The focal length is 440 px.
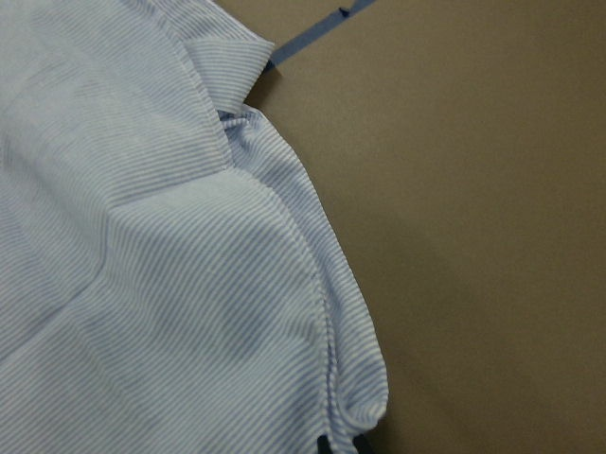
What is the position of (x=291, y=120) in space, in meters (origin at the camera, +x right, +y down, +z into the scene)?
(-0.007, -0.056, 0.235)

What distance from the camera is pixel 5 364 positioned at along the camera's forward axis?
201 millimetres

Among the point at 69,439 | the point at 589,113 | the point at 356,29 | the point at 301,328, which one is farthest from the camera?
the point at 356,29

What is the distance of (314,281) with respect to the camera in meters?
0.17

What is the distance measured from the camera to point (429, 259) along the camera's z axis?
0.660 ft

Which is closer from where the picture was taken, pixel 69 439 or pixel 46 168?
pixel 69 439

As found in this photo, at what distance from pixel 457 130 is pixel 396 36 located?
6.7cm

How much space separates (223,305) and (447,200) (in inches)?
4.52

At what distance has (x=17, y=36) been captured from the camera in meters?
0.27

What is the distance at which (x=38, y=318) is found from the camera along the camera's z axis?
0.21 meters

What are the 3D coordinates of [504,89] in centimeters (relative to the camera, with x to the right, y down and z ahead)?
(10.2, -7.0, 22.4)

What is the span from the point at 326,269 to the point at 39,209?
0.520ft

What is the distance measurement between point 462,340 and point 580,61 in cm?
15.6

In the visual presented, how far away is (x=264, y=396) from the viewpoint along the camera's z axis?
164 millimetres

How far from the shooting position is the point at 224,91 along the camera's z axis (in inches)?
9.31

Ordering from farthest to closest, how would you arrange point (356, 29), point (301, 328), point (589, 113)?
point (356, 29) → point (589, 113) → point (301, 328)

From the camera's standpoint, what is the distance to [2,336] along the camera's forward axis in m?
0.21

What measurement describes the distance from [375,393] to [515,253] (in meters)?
0.09

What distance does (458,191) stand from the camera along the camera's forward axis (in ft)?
0.69

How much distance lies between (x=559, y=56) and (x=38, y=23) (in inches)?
11.81

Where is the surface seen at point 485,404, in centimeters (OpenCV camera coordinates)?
(7.3, 7.3, 17.7)

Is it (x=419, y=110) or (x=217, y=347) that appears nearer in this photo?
(x=217, y=347)

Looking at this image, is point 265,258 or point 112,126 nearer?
point 265,258
